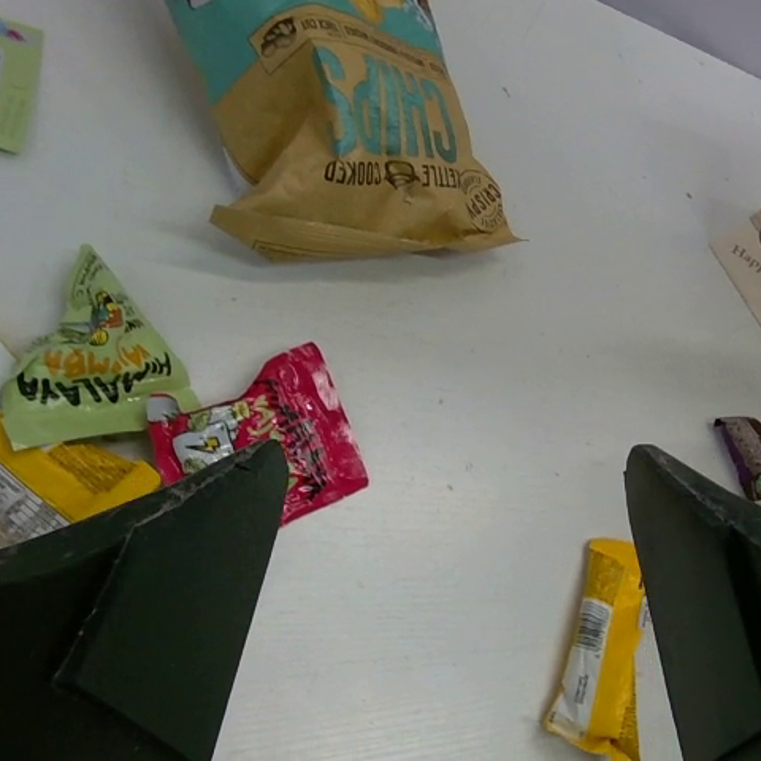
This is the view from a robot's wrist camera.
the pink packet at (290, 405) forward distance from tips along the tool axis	12.5 cm.
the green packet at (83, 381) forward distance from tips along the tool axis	10.0 cm.
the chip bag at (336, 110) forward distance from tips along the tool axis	23.5 cm.
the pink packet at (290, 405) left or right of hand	Left.
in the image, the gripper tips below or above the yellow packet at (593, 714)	Above.
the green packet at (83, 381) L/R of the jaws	Left.
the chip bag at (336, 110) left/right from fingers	Left by 6.9 cm.
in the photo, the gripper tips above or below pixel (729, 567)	Above.
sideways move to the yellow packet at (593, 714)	Right by 7.3 cm.
